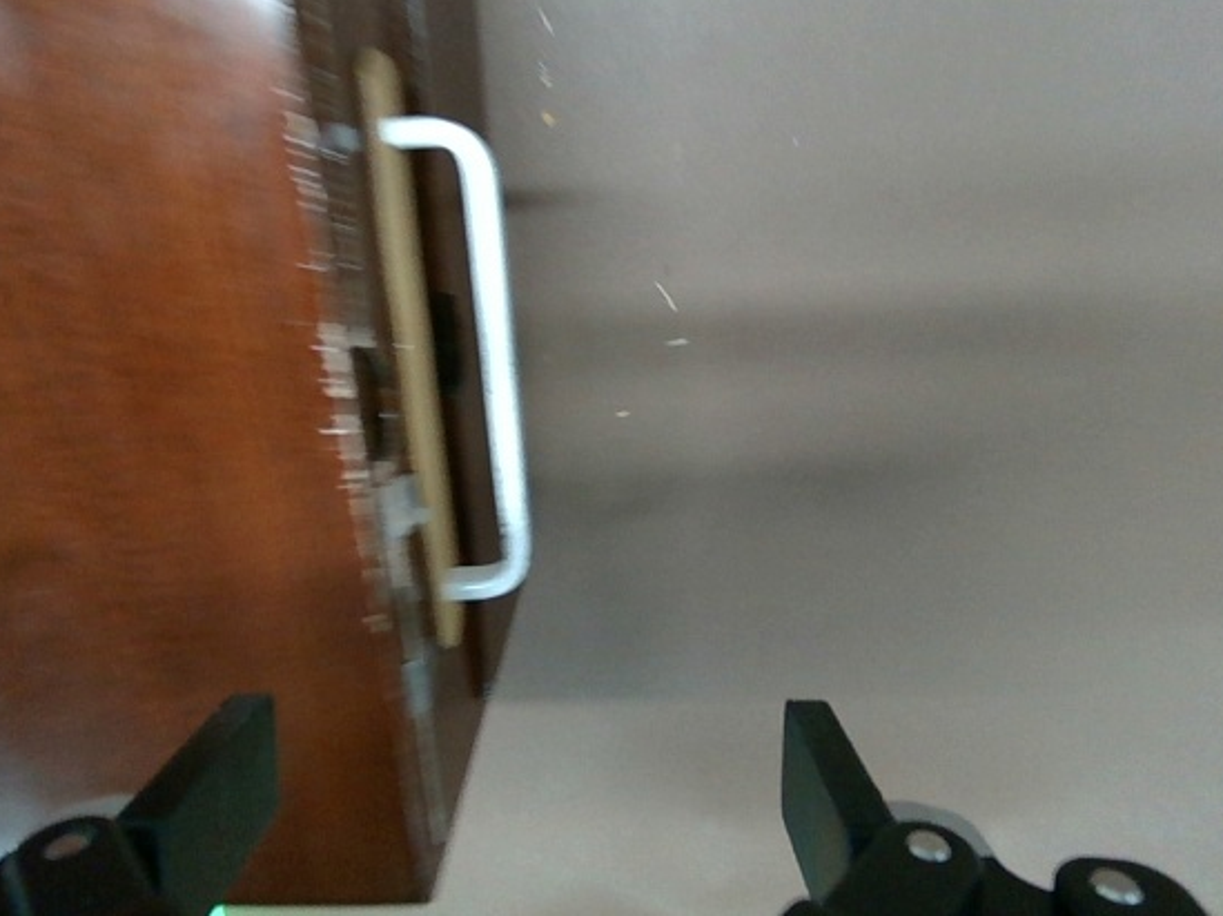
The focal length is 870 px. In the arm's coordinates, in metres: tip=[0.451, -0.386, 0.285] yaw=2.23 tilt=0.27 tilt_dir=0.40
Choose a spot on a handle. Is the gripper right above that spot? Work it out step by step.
Handle: pixel (495, 348)
Going straight down, the gripper lands at: (603, 319)
Offset right in the image ≈ -0.027 m
Offset up in the image ≈ 0.034 m (measured parallel to the ground, though from here the point appears below the landing spot)
Image right, in the arm's axes = (cos(yaw), sin(yaw)) = (cos(2.23), sin(2.23)) = (-0.612, 0.790)
Image up, in the arm's axes = (-sin(yaw), cos(yaw)) = (-0.790, -0.612)
Move = offset right × image right + offset up × image up = -0.027 × (-0.612, 0.790) + 0.034 × (-0.790, -0.612) = (-0.010, -0.042) m
Target = tip + move = (0.451, -0.386) + (-0.010, -0.042) = (0.441, -0.428) m
Length of the move = √((-0.010)² + (-0.042)²) = 0.043 m
Lined up (within 0.02 m)? 0.043 ≥ 0.02, so no
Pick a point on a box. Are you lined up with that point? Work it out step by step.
Box: pixel (90, 362)
Going straight down, the gripper lands at: (603, 319)
Offset right in the image ≈ -0.131 m
Offset up in the image ≈ 0.045 m (measured parallel to the ground, though from here the point appears below the landing spot)
Image right, in the arm's axes = (cos(yaw), sin(yaw)) = (cos(2.23), sin(2.23)) = (-0.612, 0.790)
Image up, in the arm's axes = (-sin(yaw), cos(yaw)) = (-0.790, -0.612)
Move = offset right × image right + offset up × image up = -0.131 × (-0.612, 0.790) + 0.045 × (-0.790, -0.612) = (0.045, -0.131) m
Target = tip + move = (0.451, -0.386) + (0.045, -0.131) = (0.496, -0.517) m
Length of the move = √(0.045² + (-0.131)²) = 0.139 m
Lined up (within 0.02 m)? 0.139 ≥ 0.02, so no
